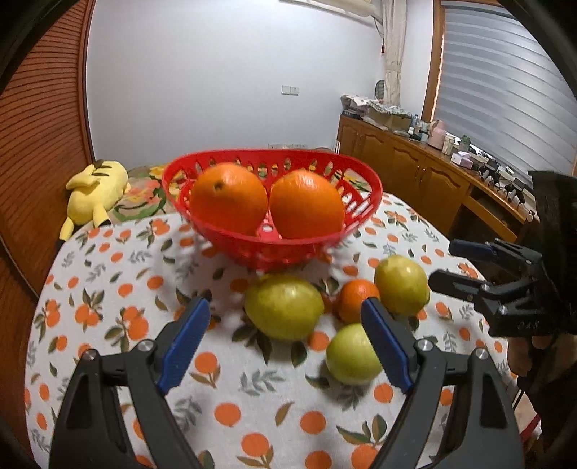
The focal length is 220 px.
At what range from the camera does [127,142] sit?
1.504m

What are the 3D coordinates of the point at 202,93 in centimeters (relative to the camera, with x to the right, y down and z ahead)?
(-73.7, -127.7, 152.3)

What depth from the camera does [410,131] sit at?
152.6 cm

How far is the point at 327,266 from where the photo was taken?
0.893ft

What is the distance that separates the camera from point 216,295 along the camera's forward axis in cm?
22.2

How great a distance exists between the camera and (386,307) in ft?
0.675

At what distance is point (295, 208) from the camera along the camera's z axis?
0.212 meters

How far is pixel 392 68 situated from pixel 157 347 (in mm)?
2435

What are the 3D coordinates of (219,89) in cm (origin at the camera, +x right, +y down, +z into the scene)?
(-58.9, -131.9, 155.4)

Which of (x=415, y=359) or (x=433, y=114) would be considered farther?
(x=433, y=114)

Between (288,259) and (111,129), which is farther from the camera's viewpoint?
(111,129)

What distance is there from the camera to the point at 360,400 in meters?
0.146

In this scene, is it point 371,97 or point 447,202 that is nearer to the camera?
point 447,202

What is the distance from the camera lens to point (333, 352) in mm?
146

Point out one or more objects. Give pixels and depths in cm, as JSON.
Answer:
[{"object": "red basket", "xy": [271, 249], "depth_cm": 17.1}]

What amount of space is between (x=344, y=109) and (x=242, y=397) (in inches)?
98.08

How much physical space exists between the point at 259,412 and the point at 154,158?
2202 mm

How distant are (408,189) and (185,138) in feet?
6.413
